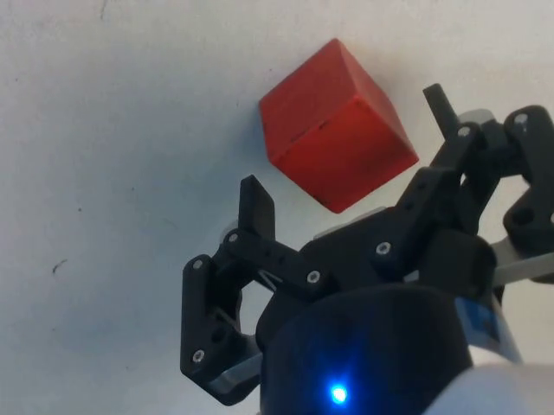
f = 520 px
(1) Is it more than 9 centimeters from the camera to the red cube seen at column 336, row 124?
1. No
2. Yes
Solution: 2
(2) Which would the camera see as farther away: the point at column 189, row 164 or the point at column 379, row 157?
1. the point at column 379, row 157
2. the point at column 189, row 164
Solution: 2
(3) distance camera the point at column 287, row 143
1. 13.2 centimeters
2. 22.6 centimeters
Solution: 2
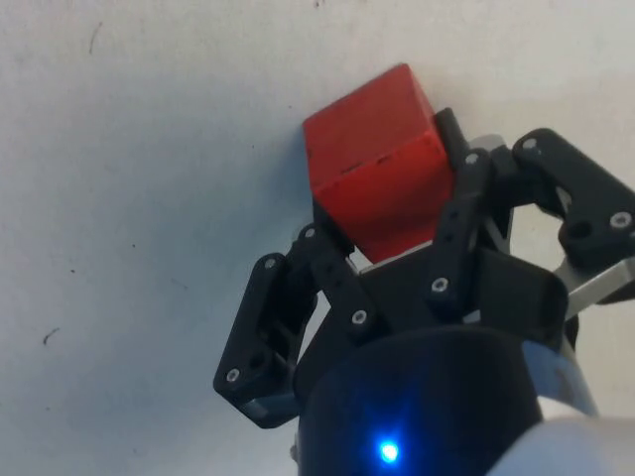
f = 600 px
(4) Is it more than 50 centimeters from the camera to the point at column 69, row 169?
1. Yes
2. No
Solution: 2
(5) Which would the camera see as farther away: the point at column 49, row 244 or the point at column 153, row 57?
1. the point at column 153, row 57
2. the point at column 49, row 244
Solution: 2
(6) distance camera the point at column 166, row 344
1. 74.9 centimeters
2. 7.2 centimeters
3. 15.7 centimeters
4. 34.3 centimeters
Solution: 4
